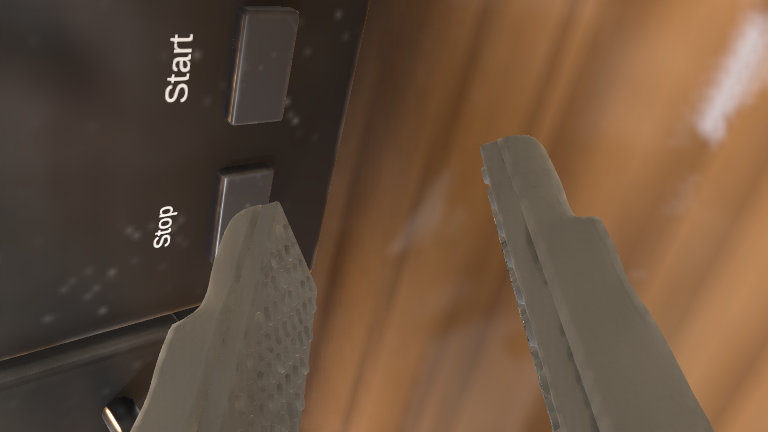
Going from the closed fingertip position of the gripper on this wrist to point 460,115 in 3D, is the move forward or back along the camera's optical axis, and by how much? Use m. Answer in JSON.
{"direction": "forward", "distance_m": 0.052}

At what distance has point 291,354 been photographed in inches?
4.51

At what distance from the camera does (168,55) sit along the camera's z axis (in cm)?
16.4

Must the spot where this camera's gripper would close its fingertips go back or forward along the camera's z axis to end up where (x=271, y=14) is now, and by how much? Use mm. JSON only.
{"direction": "forward", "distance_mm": 25}

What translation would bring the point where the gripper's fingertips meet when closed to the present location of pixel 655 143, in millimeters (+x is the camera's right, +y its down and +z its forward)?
(58, -11, 11)

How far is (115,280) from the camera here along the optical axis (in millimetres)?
187

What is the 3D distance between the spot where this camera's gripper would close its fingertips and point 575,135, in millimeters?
54

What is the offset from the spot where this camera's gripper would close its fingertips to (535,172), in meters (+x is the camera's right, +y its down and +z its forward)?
(0.022, -0.002, -0.034)

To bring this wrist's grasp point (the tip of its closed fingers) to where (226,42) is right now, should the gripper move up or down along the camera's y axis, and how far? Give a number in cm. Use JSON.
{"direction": "up", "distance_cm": 3.7}

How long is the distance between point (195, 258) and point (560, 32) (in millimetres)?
115

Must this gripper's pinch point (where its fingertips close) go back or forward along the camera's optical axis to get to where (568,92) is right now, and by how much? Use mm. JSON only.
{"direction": "forward", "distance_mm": 25}

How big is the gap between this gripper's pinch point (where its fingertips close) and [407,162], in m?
0.073

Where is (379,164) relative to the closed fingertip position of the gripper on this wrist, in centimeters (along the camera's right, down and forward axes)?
(-0.3, -1.2, 8.2)

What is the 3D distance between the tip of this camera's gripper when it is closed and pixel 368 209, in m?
0.090

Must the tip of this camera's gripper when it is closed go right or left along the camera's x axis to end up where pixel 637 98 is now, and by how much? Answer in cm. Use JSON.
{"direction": "right", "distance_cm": 5.5}

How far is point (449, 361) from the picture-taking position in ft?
0.720

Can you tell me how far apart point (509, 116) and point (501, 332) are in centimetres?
6.1

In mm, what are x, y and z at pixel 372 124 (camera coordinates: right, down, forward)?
(-4, -29, 227)

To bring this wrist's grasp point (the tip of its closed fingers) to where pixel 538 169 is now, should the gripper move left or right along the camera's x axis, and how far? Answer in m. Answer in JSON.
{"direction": "right", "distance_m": 0.023}
